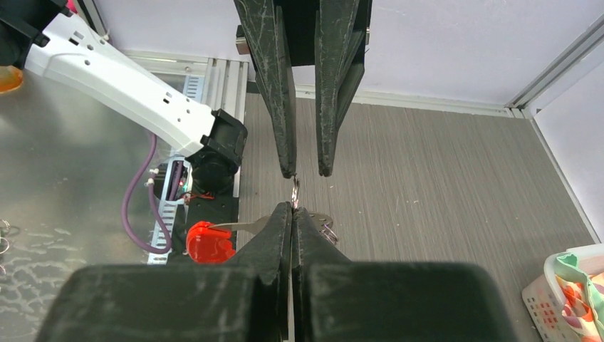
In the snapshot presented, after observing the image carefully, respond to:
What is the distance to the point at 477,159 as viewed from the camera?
669 mm

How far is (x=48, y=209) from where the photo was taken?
0.471 metres

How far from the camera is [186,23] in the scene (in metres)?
0.611

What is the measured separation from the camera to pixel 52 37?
0.985ft

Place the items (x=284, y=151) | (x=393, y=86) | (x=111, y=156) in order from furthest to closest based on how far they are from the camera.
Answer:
1. (x=393, y=86)
2. (x=111, y=156)
3. (x=284, y=151)

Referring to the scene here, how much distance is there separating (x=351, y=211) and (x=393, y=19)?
39.6cm

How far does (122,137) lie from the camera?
55.8 centimetres

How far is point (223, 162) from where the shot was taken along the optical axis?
423 mm

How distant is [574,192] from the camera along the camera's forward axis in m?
0.670

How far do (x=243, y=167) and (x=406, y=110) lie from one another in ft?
1.319

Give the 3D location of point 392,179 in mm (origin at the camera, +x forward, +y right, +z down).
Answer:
(608, 187, 9)

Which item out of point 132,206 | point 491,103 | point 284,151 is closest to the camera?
point 284,151

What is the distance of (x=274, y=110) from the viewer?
13.7 cm

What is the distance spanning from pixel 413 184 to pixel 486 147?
9.06 inches

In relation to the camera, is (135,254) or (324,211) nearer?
(135,254)

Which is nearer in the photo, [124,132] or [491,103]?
[124,132]

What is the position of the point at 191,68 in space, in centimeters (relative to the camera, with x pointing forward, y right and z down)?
(66.7, -23.1, -23.2)

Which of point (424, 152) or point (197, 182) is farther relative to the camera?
point (424, 152)

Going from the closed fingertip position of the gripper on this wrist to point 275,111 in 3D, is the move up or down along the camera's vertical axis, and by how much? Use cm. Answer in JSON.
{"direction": "up", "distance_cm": 4.6}

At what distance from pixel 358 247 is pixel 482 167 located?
0.353m

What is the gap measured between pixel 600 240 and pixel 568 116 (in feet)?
0.930

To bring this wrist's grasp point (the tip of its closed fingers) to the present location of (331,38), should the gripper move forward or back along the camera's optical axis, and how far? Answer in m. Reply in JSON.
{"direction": "back", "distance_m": 0.019}

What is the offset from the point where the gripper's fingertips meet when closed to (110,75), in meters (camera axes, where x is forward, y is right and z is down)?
(0.184, -0.203, -0.127)

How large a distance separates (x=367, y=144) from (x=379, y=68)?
21.0 centimetres

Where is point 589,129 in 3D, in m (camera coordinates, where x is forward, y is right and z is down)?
(0.660, 0.630, -0.098)

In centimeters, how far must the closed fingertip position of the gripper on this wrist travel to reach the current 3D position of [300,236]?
4.9

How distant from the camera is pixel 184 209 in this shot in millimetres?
502
